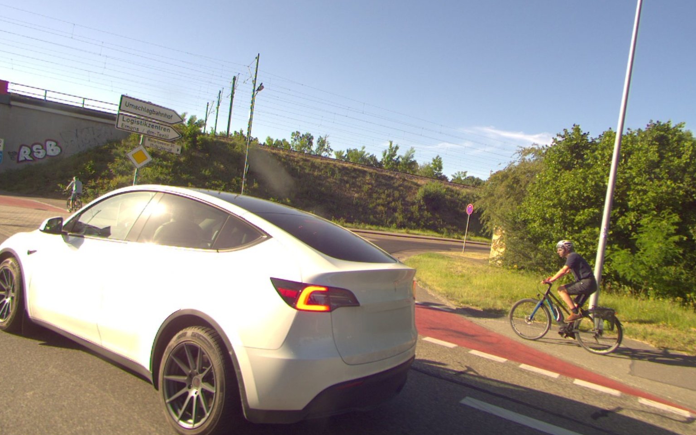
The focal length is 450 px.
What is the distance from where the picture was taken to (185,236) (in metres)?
3.62

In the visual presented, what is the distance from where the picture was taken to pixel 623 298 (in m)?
13.2

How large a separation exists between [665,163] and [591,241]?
10.6 ft

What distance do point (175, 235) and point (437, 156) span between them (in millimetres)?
64906

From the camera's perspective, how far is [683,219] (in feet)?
41.5

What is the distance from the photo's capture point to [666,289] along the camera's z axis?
461 inches

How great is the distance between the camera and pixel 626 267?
11679 mm

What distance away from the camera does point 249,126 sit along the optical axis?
43.4 metres

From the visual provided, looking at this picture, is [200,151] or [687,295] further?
[200,151]

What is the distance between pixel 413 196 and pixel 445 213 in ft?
12.9

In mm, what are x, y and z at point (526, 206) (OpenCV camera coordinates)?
(6559, -384, 16097)

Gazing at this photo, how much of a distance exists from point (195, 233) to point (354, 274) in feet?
5.44

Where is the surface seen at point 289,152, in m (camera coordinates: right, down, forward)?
(-7.22, -7.88, 56.61)

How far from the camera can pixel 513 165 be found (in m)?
19.2

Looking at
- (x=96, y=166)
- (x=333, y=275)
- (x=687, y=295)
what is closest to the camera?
(x=333, y=275)

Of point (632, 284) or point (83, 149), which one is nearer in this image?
point (632, 284)

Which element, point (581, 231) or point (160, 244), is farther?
point (581, 231)

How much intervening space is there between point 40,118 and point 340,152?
32.9 meters

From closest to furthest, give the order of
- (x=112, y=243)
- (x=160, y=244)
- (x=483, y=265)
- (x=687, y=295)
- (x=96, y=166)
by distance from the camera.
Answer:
(x=160, y=244) < (x=112, y=243) < (x=687, y=295) < (x=483, y=265) < (x=96, y=166)

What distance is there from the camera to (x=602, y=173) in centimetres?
1380

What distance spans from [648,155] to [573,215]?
267cm

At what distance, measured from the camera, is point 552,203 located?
14040mm

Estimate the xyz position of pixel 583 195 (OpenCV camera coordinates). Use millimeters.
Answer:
(7428, -660, 13770)
